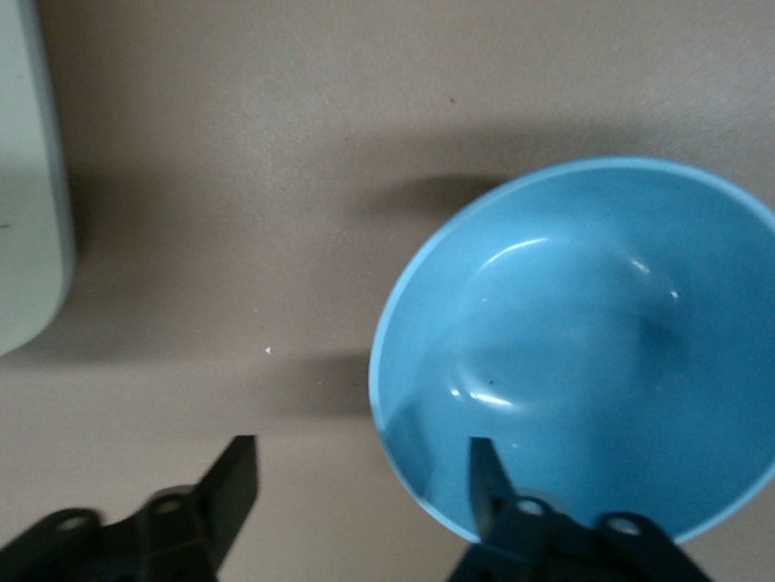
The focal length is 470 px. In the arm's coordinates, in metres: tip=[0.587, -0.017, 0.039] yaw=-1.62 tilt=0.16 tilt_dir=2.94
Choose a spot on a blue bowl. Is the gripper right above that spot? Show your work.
Blue bowl: pixel (583, 321)
Spot straight below the gripper: (370, 411)
Error right in the picture ~ 0.087 m
Error up in the picture ~ 0.043 m
Picture right, in the arm's axes = (cos(yaw), sin(yaw)) = (cos(-1.62), sin(-1.62)) = (-0.049, -0.999)
Picture up, in the arm's axes = (-sin(yaw), cos(yaw)) = (0.999, -0.049)
Move = error right * picture right + error up * picture up = 0.087 * (-0.049, -0.999) + 0.043 * (0.999, -0.049) = (0.039, -0.089) m
Target = tip + move = (0.587, -0.017) + (0.039, -0.089) = (0.626, -0.106) m
Length of the move = sqrt(0.039**2 + (-0.089)**2) = 0.097 m
Lined up (within 0.02 m)? 0.097 >= 0.02, so no
